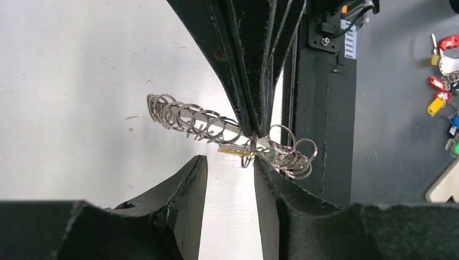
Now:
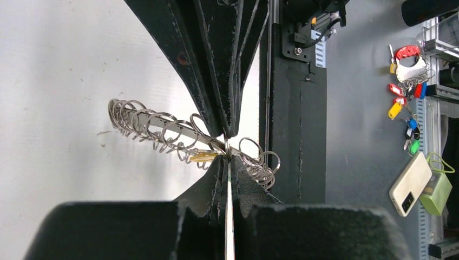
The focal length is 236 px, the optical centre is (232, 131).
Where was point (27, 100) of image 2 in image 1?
[67, 85]
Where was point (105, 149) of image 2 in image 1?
[132, 132]
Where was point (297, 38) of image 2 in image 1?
[325, 28]
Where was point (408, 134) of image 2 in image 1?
[452, 133]
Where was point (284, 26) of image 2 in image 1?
[311, 16]
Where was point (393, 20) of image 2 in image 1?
[438, 7]
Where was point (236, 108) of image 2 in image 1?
moved
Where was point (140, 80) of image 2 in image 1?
[166, 69]
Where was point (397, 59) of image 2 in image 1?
[441, 50]
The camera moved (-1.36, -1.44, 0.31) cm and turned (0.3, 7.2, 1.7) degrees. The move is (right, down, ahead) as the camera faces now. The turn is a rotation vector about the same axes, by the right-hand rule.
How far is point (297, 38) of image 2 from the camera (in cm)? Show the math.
In image 1: (325, 28)
Lens distortion: small
Corrected for the turn = (325, 28) rotated by (-0.3, -7.2, -1.7) degrees = (289, 31)
Disparity in x = 289 - 297 = -8 px, too small to triangulate
Estimated depth: about 43.0 cm
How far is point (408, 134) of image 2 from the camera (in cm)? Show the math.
In image 1: (452, 133)
Lens distortion: small
Corrected for the turn = (452, 133) rotated by (-0.3, -7.2, -1.7) degrees = (402, 129)
Disparity in x = 402 - 408 = -6 px, too small to triangulate
Estimated depth: about 58.3 cm
